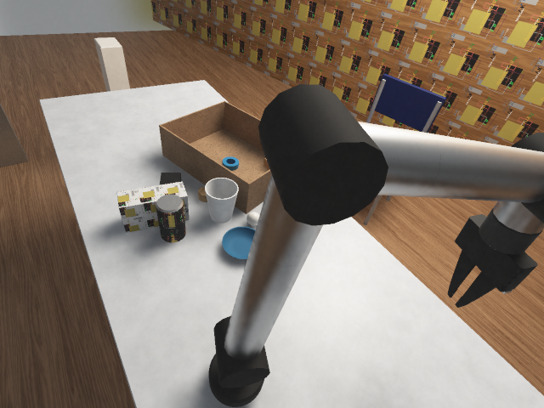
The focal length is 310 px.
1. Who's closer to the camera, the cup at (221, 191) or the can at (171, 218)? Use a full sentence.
Looking at the cup at (221, 191) and the can at (171, 218), what sits nearer the lens is the can.
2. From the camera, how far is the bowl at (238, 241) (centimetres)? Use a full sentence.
The z-distance from the camera to the bowl at (238, 241) is 85.2 centimetres.
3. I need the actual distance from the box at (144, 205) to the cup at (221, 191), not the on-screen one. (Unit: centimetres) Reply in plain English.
Straight-line distance, the box at (144, 205) to the cup at (221, 191): 21.7 centimetres.
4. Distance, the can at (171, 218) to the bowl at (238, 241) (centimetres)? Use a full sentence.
The vector from the can at (171, 218) to the bowl at (238, 241) has a length of 19.5 centimetres.
